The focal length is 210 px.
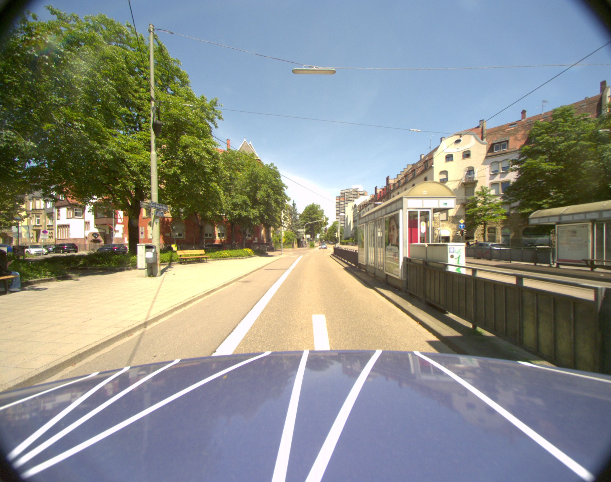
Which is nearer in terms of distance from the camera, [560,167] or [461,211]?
[560,167]

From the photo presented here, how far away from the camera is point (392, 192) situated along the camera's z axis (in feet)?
193

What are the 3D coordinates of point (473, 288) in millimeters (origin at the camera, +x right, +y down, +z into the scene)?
(2467, 671, 3168)

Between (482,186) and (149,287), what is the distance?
41.0m

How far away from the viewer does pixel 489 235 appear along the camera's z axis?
34654 millimetres

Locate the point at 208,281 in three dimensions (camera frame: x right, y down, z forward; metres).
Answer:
(-3.99, 1.55, 8.75)

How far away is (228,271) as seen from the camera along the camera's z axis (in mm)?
11854

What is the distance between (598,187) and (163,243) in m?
44.0

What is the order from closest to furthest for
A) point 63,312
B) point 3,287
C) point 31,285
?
point 63,312
point 3,287
point 31,285

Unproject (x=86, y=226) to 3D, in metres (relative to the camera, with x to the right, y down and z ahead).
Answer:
(-43.18, -3.42, 42.16)

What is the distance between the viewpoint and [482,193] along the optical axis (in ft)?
104

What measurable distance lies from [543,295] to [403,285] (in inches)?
133

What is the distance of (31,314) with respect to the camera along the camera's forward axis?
459 centimetres

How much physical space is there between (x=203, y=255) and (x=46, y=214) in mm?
56772

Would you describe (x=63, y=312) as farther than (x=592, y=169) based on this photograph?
No

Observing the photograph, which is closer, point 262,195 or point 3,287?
point 3,287

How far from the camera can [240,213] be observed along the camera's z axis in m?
20.0

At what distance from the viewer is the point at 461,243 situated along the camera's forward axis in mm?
36746

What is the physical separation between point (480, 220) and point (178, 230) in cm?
4791

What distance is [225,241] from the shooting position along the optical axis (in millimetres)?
36665

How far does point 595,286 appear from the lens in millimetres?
7457

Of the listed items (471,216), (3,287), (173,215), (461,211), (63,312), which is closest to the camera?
(63,312)

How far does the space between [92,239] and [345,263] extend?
51.2m
